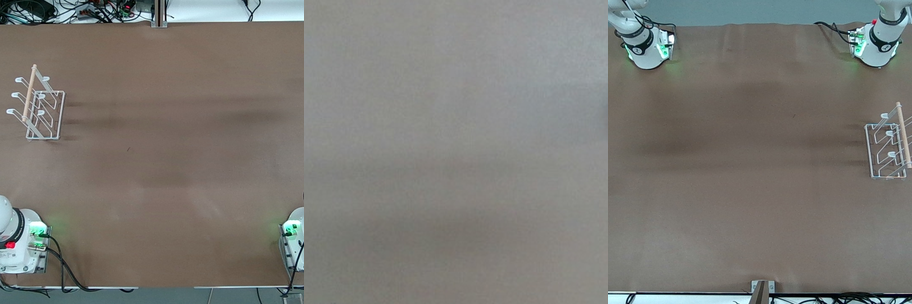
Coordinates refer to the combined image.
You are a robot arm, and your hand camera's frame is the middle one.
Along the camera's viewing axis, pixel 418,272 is 675 millimeters out.
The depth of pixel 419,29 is 643 millimeters.
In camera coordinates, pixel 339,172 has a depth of 679 millimeters.
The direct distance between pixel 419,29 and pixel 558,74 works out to 188 millimeters.
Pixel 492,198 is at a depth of 650 millimeters.
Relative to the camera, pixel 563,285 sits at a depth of 646 millimeters.
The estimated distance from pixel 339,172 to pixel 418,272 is 169 millimeters.
